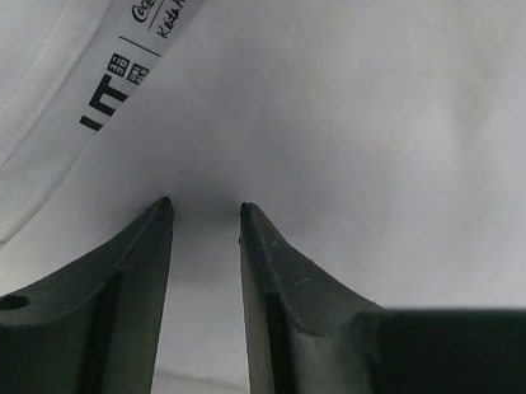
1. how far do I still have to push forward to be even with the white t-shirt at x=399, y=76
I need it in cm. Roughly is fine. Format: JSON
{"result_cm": 3}
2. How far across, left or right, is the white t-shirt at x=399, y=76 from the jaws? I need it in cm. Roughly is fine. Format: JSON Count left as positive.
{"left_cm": -6}
